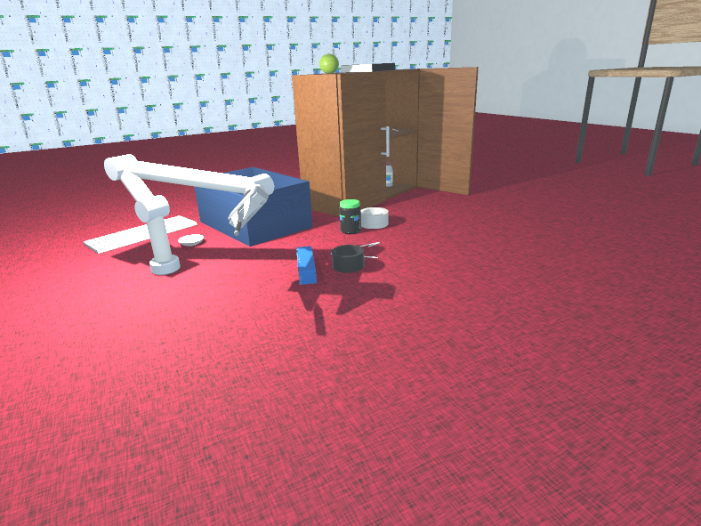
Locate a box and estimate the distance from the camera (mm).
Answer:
[306,265], 1223 mm

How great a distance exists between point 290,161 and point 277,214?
135.4 cm

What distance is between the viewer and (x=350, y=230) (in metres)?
1.53

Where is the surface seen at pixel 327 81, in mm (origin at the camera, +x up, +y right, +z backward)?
(629, -79, -1550)

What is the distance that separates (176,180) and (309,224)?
1.669ft

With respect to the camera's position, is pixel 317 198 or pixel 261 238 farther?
pixel 317 198

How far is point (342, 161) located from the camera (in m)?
1.64

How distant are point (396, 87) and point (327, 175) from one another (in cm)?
59.2

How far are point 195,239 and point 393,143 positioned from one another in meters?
1.03

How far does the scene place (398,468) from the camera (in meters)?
0.65

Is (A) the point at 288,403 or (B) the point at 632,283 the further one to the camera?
(B) the point at 632,283

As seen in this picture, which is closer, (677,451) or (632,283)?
(677,451)

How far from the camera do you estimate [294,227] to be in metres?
1.57

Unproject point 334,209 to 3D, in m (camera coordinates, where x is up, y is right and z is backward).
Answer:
(0.208, -0.061, -1.737)

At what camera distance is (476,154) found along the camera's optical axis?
9.020 feet

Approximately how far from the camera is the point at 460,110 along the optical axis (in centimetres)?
182.1

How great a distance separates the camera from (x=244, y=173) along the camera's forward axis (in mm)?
1796

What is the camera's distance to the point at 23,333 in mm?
1033

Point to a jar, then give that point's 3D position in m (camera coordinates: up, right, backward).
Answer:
(350, 216), at (0.157, -0.002, -1.516)
